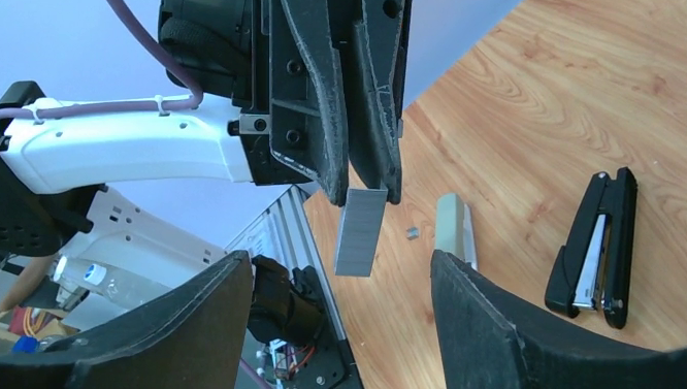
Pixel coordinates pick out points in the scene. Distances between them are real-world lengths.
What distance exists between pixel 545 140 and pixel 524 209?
3.71 inches

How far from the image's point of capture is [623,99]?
0.493 meters

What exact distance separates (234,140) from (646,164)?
0.399 meters

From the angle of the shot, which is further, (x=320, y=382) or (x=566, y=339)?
(x=320, y=382)

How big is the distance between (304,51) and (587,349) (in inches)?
5.03

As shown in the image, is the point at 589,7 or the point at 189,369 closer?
the point at 189,369

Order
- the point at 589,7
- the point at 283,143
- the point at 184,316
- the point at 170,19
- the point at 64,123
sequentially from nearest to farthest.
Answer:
the point at 184,316 < the point at 283,143 < the point at 170,19 < the point at 64,123 < the point at 589,7

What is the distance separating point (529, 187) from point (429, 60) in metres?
0.335

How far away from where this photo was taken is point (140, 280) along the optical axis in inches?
29.59

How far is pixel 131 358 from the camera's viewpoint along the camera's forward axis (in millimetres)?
66

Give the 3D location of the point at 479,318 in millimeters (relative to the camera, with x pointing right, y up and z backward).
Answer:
(29, -26, -93)

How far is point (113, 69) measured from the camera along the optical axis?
64.6cm

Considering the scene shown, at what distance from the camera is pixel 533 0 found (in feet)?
2.206

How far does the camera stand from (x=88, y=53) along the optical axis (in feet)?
2.042

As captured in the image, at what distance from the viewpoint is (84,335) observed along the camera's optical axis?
0.256ft

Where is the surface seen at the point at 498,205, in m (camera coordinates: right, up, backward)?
(0.186, -0.014, -0.529)

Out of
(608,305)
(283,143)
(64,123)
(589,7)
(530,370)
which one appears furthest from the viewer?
(589,7)

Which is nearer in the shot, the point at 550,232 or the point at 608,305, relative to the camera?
the point at 608,305

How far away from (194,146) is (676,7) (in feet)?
1.809

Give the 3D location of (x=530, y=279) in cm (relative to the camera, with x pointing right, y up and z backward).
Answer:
(19.5, -8.8, -45.8)

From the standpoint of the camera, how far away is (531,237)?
0.481 m

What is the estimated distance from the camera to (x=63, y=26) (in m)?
0.596

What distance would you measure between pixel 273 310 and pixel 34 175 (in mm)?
285
